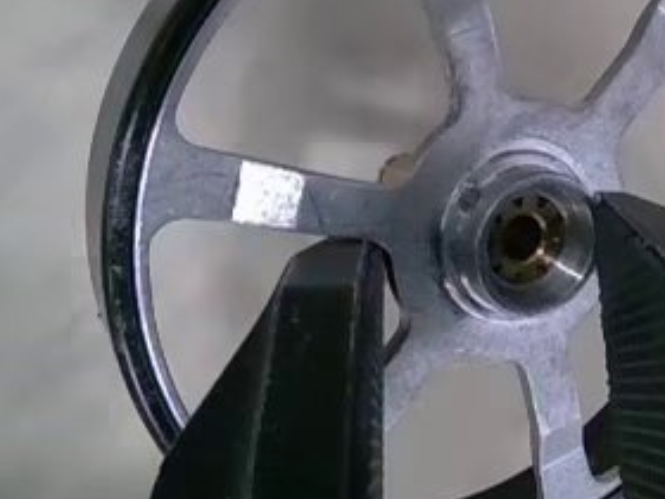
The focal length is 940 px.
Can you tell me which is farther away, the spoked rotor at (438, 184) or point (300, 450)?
The spoked rotor at (438, 184).
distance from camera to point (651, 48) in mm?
103 millimeters.
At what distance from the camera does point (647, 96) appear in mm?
104 millimeters.
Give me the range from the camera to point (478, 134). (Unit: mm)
98 millimeters.
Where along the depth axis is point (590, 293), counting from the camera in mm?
103 millimeters.
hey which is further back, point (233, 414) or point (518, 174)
Point (518, 174).
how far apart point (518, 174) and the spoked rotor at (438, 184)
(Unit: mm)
9 millimeters.
